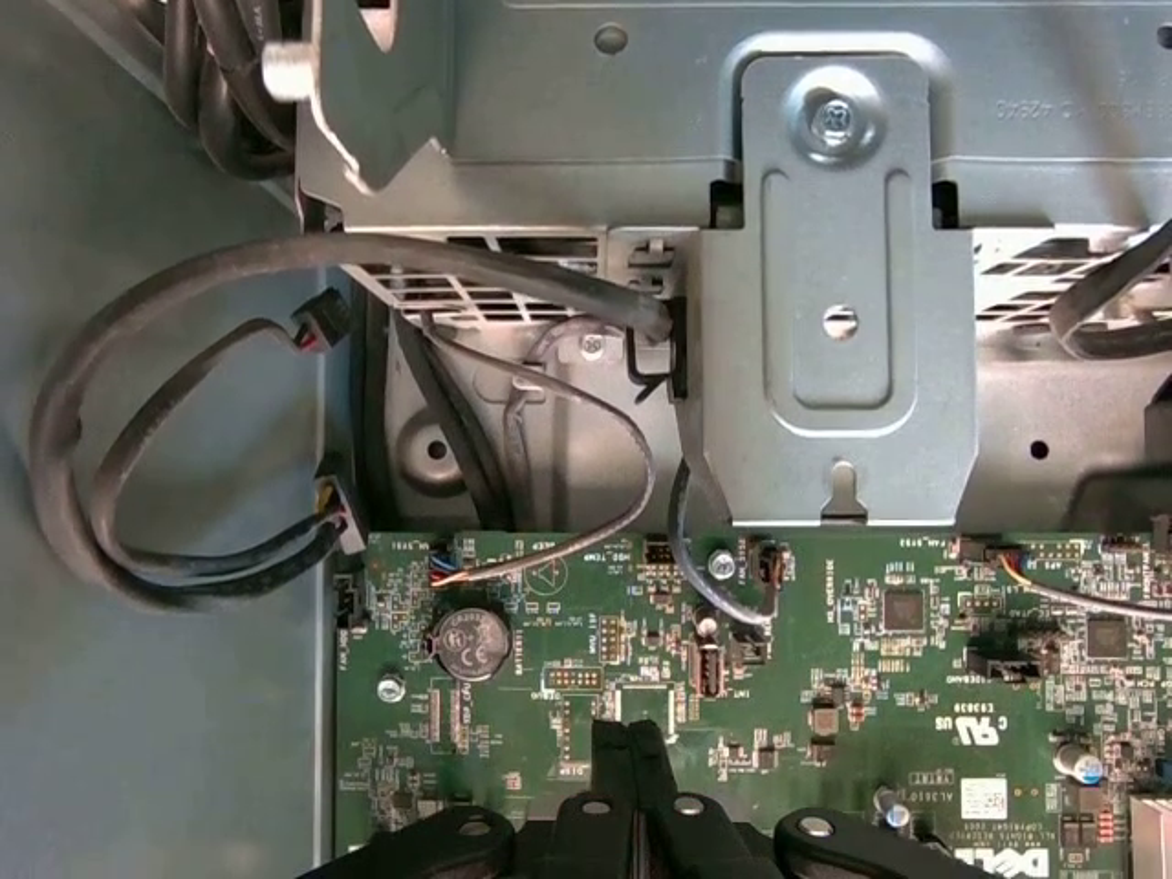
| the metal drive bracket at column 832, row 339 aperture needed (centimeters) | 5 |
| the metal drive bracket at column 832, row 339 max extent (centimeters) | 8 |
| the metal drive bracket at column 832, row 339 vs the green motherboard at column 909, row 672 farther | green motherboard |
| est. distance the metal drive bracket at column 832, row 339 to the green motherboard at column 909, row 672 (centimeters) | 13 |
